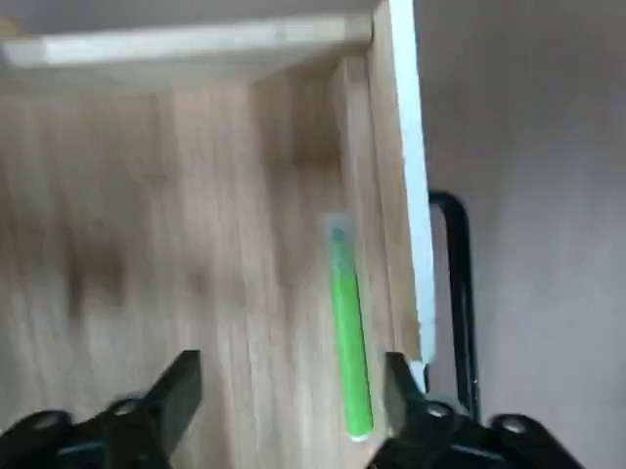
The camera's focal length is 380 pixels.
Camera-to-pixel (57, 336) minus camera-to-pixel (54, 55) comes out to 2.5 in.
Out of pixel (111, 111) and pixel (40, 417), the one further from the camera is pixel (111, 111).
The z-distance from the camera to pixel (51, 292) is 7.8 in.
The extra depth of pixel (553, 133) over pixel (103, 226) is 5.0 in.
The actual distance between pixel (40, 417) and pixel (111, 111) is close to 5.9 in.
